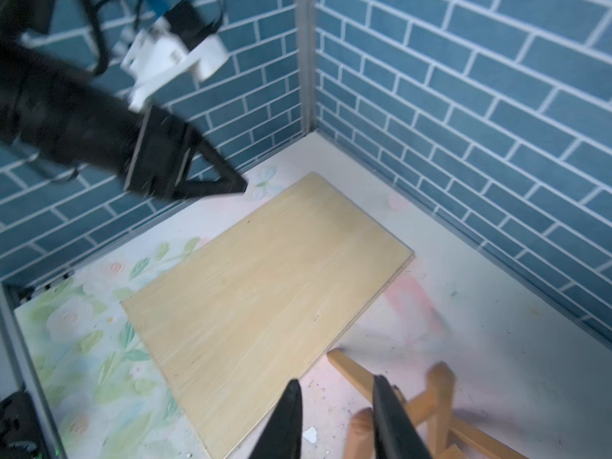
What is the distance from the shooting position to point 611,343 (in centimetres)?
42.6

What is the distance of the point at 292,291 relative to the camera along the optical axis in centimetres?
48.6

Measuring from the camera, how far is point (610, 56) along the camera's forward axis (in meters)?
0.294

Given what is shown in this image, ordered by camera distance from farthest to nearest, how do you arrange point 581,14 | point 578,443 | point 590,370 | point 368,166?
point 368,166, point 590,370, point 578,443, point 581,14

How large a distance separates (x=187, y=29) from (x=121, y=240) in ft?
1.621

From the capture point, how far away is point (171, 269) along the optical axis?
0.524m

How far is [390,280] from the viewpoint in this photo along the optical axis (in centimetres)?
50.3

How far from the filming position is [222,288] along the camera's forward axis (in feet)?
1.626

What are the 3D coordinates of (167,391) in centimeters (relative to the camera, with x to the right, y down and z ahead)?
(-21.1, 23.4, 41.9)

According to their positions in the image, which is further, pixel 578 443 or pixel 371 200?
pixel 371 200

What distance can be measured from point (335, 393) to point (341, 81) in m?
0.626

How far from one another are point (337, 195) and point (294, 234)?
0.471ft

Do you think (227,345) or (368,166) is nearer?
(227,345)

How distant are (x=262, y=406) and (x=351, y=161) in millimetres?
559

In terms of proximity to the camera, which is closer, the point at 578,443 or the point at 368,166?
the point at 578,443

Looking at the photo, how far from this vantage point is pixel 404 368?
0.419 meters

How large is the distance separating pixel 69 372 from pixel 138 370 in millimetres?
104

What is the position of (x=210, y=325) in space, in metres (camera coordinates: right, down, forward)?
(-0.159, 0.153, 0.457)

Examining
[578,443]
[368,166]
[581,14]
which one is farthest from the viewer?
[368,166]

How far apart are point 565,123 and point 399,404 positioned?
0.493m

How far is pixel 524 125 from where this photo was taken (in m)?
0.395

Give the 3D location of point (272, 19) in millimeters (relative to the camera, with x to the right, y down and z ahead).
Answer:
(-64, -391, 548)

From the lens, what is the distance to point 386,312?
1.546 ft
